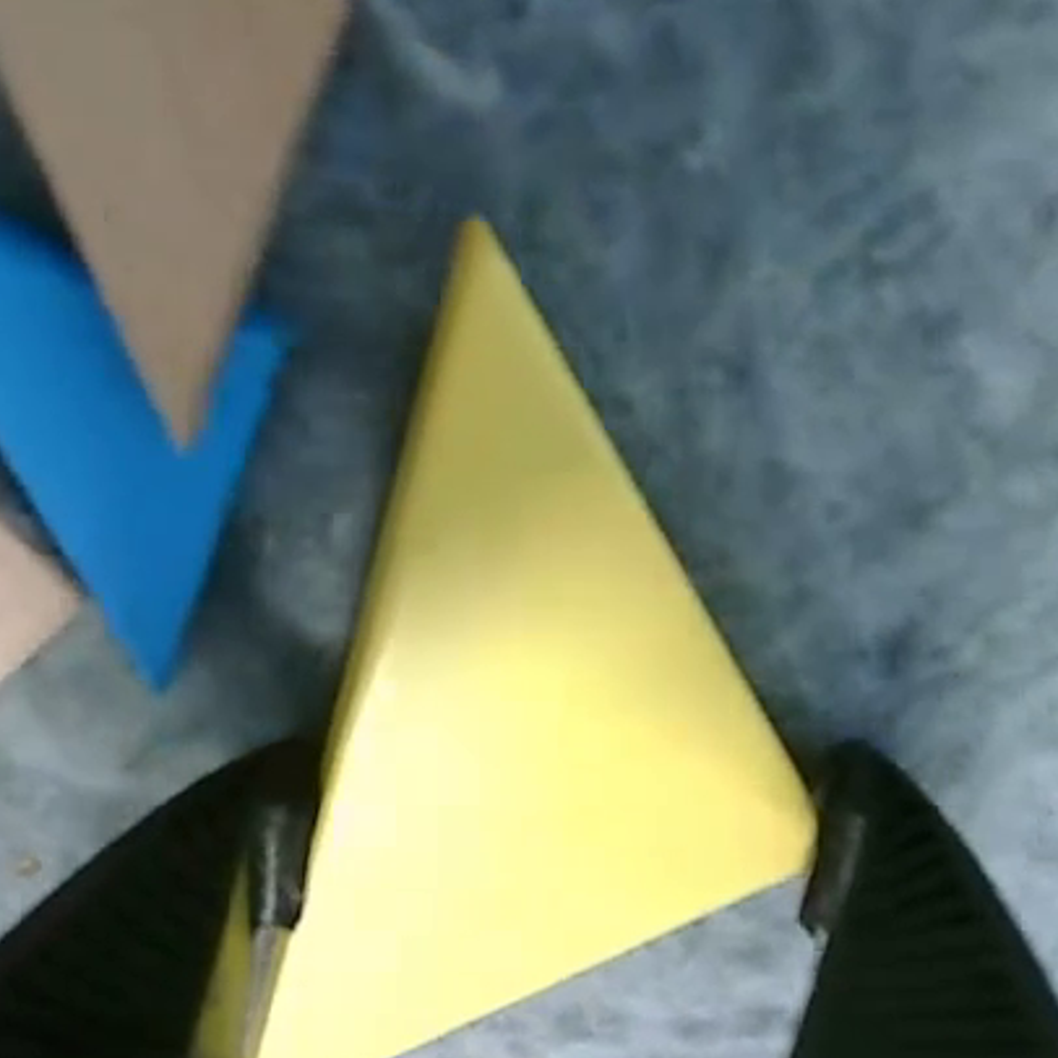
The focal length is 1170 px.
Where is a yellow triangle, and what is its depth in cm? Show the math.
Location: (561, 777)
Edges: (349, 664), (791, 766)
Apparent size = √((791 - 349)² + (766 - 664)²) = 454 px
Physical size ≈ 4.0 cm
Depth = focal length · physical size / apparent size = 1170 · 4.0 / 454 = 10.3 cm
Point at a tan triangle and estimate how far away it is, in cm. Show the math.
Location: (162, 58)
Edges: (54, 188), (326, 62)
Apparent size = √((326 - 54)² + (188 - 62)²) = 300 px
Physical size ≈ 2.0 cm
Depth = focal length · physical size / apparent size = 1170 · 2.0 / 300 = 7.8 cm
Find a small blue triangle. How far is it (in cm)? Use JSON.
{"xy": [131, 504], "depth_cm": 9.1}
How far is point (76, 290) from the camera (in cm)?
8.3
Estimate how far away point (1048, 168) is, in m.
0.082
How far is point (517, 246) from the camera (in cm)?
8.8
